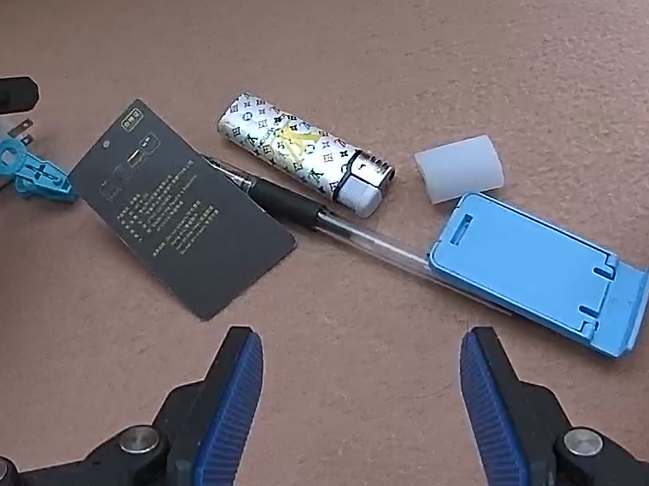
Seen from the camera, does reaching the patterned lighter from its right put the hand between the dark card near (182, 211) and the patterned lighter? no
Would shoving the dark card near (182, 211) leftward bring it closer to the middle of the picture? no
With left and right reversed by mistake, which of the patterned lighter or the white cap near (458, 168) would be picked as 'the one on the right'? the patterned lighter
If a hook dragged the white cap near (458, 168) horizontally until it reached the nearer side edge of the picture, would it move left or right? right
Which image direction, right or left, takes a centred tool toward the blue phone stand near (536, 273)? right
